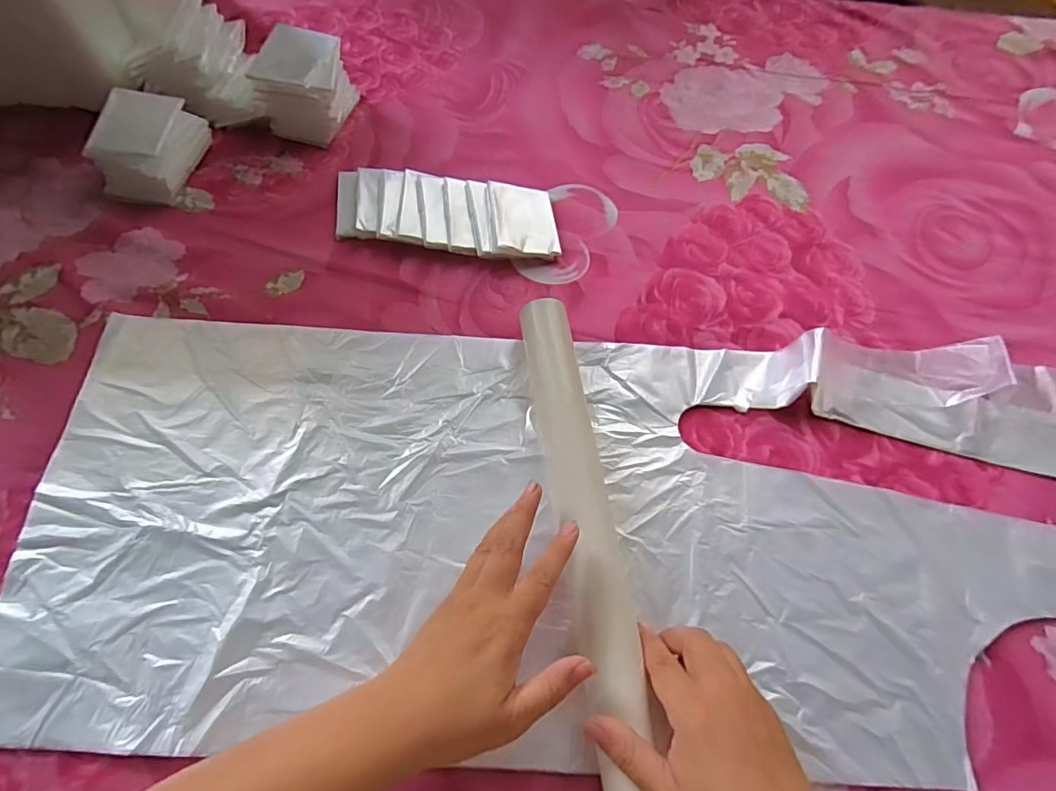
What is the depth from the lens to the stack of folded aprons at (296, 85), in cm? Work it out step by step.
Edges: (303, 29), (303, 143)
Actual span parallel to the image plane ≈ 11.8 cm
Span in pixels = 143 − 29 = 114 px
Focal length ≈ 510 px
Distance from the camera = focal length × actual span / span in pixels = 510 × 11.8 / 114 = 52.8 cm
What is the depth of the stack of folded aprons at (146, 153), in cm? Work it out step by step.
Edges: (171, 96), (120, 199)
Actual span parallel to the image plane ≈ 11.1 cm
Span in pixels = √((171 − 120)² + (199 − 96)²) = 115 px
Distance from the camera = focal length × actual span / span in pixels = 510 × 11.1 / 115 = 49.2 cm
